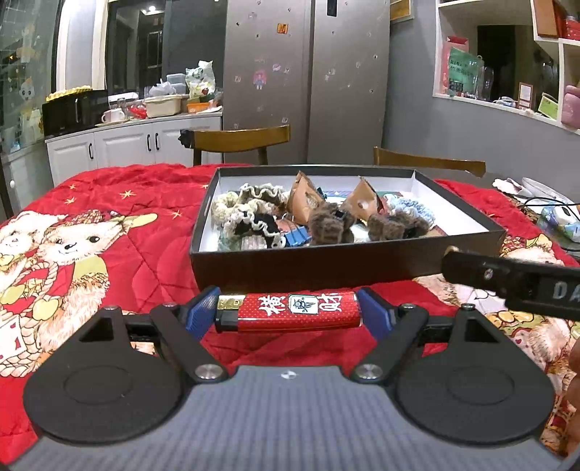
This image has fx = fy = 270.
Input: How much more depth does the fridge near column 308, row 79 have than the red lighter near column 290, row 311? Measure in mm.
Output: 1151 mm.
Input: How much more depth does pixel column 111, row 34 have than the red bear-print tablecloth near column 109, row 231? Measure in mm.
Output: 1165 mm.
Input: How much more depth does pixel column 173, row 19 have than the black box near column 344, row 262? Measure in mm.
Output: 1331 mm.
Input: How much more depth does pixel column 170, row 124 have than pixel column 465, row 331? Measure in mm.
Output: 1466 mm.
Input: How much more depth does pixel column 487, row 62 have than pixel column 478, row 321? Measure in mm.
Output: 825 mm.
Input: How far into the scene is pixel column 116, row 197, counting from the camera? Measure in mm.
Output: 375 mm.
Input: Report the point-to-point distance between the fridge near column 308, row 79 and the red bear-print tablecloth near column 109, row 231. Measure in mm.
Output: 1318 mm.
